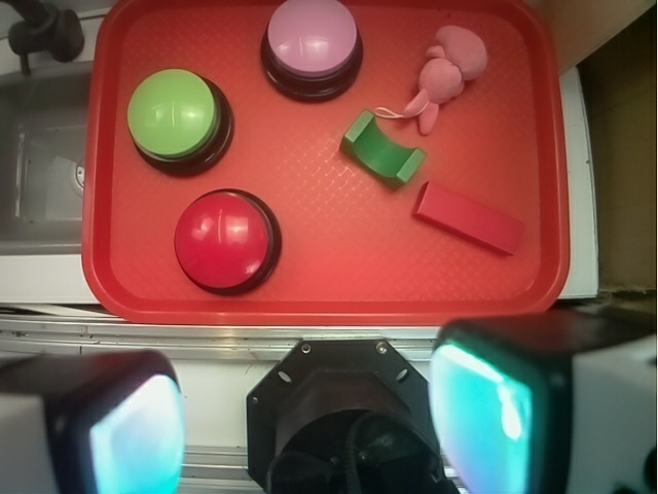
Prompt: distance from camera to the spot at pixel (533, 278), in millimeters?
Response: 289 mm

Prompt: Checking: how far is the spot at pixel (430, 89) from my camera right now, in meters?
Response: 0.268 m

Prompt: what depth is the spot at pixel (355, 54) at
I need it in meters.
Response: 0.267 m

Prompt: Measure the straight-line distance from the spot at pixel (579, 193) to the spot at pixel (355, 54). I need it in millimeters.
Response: 240 mm

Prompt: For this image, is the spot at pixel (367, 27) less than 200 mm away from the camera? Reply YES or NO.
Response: NO

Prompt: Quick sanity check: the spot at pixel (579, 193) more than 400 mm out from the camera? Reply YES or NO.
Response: NO

